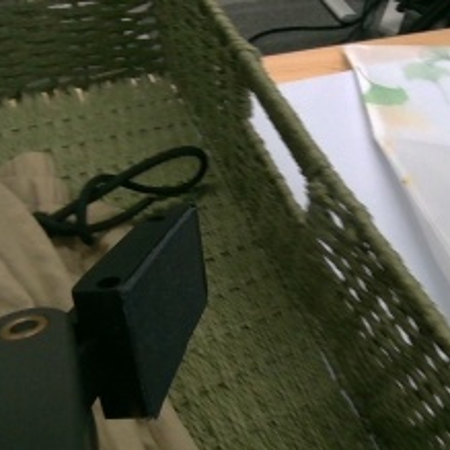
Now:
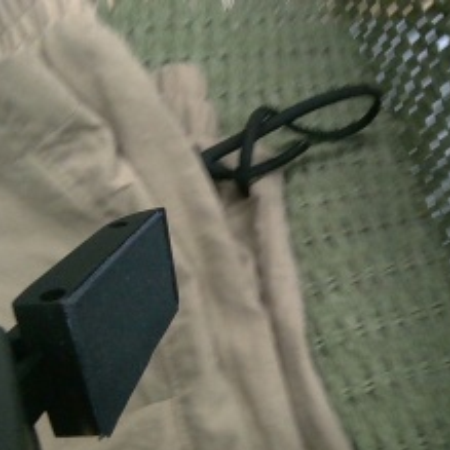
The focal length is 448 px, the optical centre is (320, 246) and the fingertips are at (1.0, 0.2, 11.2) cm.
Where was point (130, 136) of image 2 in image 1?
out of view
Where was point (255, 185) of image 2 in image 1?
[106, 235]
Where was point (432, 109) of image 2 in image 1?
[240, 157]
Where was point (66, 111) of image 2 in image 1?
out of view
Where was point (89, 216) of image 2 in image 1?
out of view
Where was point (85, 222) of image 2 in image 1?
out of view
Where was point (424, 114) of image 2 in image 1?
[238, 162]
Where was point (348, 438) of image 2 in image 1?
[202, 423]
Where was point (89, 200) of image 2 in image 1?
out of view
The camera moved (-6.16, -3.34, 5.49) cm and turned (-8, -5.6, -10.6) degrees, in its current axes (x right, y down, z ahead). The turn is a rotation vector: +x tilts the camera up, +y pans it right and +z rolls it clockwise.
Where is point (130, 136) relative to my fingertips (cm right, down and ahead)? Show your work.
In image 1: out of view, so can't triangulate
Depth by eye ≈ 14.7 cm
Right of the camera = (x − centre x) × depth / focal length = (130 − 320) × 14.7 / 448 = -6.2 cm
Down from the camera = (y − centre y) × depth / focal length = (136 − 246) × 14.7 / 448 = -3.6 cm
From the fingertips = (right, down, depth) − fingertips = (-6.2, -3.6, 14.7) − (1.0, 0.2, 11.2) = (-7.2, -3.8, 3.5) cm
Between the fingers? no
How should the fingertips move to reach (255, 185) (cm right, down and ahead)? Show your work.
In image 1: (106, 235)
Lens distortion: small
Corrected for the turn = (106, 235) rotated by (8, 5.6, 10.6) degrees = (165, 139)
Shift in x = 165 − 255 = -90 px
Pixels from centre = 165 − 320 = -155 px
Depth = (focal length × move right − pixels from centre × move ahead) / shift = (448 × (-6.16) − (-155) × 5.49) / (-90) = (-2759.68 − (-850.95)) / (-90) = -1908.73 / (-90) = 21.2 cm
Right of the camera = (x − centre x) × depth / focal length = (255 − 320) × 21.2 / 448 = -3.1 cm
Down from the camera = (y − centre y) × depth / focal length = (185 − 246) × 21.2 / 448 = -2.9 cm
From the fingertips = (right, down, depth) − fingertips = (-3.1, -2.9, 21.2) − (1.0, 0.2, 11.2) = (-4.1, -3.1, 10.0) cm
Between the fingers? no
